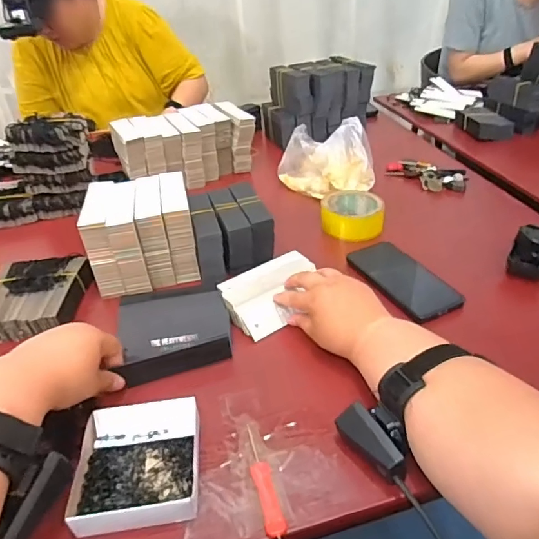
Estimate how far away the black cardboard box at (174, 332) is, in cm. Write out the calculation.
Opposite edges: (117, 335), (230, 335)
Physical size ~ 13.3 cm
Apparent size = 230 - 117 = 113 px
Focal length ~ 470 px
Distance = focal length * physical size / apparent size = 470 * 13.3 / 113 = 55.3 cm
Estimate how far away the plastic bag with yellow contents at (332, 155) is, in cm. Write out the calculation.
Opposite edges: (277, 168), (374, 169)
Physical size ~ 17.3 cm
Apparent size = sqrt((374 - 277)**2 + (169 - 168)**2) = 97 px
Distance = focal length * physical size / apparent size = 470 * 17.3 / 97 = 83.8 cm
